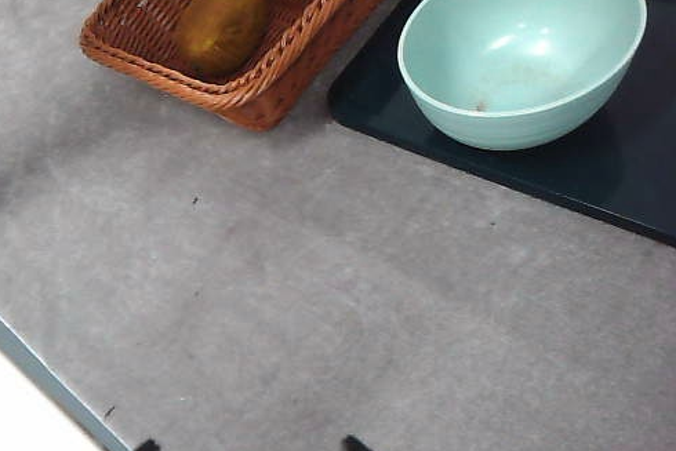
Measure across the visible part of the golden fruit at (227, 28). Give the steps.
Real span ~ 6.5 cm
Edge pixels: (175, 28), (265, 28)
Span in pixels = 265 - 175 = 90 px
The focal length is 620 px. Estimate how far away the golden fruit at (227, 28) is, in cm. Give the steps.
Distance = focal length * real span / span in pixels = 620 * 6.5 / 90 = 44.8 cm
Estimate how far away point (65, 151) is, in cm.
51.7
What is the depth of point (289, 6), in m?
0.49
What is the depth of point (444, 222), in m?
0.36
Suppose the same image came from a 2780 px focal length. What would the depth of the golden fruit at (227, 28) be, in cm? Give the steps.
Distance = focal length * real span / span in pixels = 2780 * 6.5 / 90 = 200.8 cm
